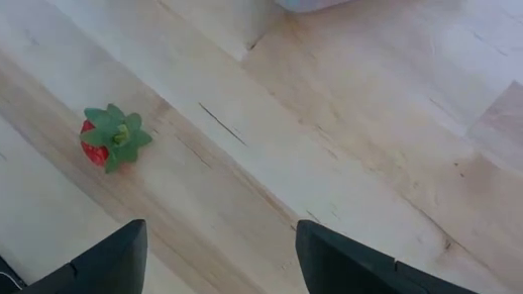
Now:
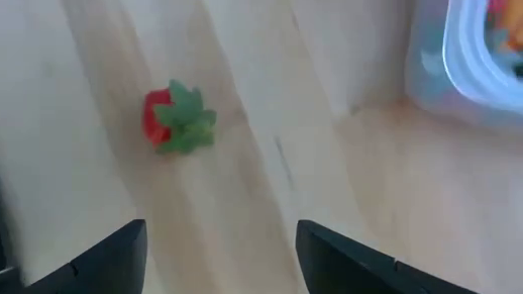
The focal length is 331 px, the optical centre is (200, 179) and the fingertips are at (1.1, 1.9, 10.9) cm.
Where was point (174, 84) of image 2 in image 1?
[87, 112]
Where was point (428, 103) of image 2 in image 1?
[298, 4]
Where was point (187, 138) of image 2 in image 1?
[124, 146]
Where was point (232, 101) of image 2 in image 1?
[152, 99]
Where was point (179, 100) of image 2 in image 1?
[97, 121]
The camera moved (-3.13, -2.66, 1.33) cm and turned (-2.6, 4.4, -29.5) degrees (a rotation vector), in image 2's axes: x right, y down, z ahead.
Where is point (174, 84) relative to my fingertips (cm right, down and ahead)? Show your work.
In image 1: (87, 112)
Lens distortion: small
Corrected for the turn = (87, 112) rotated by (2.6, -4.4, 29.5) degrees = (111, 39)
Parallax in x = 111 - 174 = -63 px
Pixels from centre = 111 - 200 = -89 px
Depth = (focal length × move right - pixels from centre × move ahead) / parallax = (331 × (-3.13) - (-89) × 1.33) / (-63) = (-1036.03 - (-118.37)) / (-63) = -917.66 / (-63) = 14.6 cm
Right of the camera = (x - centre x) × depth / focal length = (174 - 200) × 14.6 / 331 = -1.1 cm
Down from the camera = (y - centre y) × depth / focal length = (84 - 179) × 14.6 / 331 = -4.2 cm
From the fingertips = (right, down, depth) - fingertips = (-1.1, -4.2, 14.6) - (1.1, 1.9, 10.9) = (-2.2, -6.1, 3.7) cm
Between the fingers? no
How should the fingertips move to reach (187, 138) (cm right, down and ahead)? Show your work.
In image 1: (124, 146)
Lens distortion: small
Corrected for the turn = (124, 146) rotated by (2.6, -4.4, 29.5) degrees = (128, 90)
Parallax in x = 128 - 187 = -59 px
Pixels from centre = 128 - 200 = -72 px
Depth = (focal length × move right - pixels from centre × move ahead) / parallax = (331 × (-3.13) - (-72) × 1.33) / (-59) = (-1036.03 - (-95.76)) / (-59) = -940.27 / (-59) = 15.9 cm
Right of the camera = (x - centre x) × depth / focal length = (187 - 200) × 15.9 / 331 = -0.6 cm
Down from the camera = (y - centre y) × depth / focal length = (138 - 179) × 15.9 / 331 = -2.0 cm
From the fingertips = (right, down, depth) - fingertips = (-0.6, -2.0, 15.9) - (1.1, 1.9, 10.9) = (-1.7, -3.9, 5.0) cm
Between the fingers? no
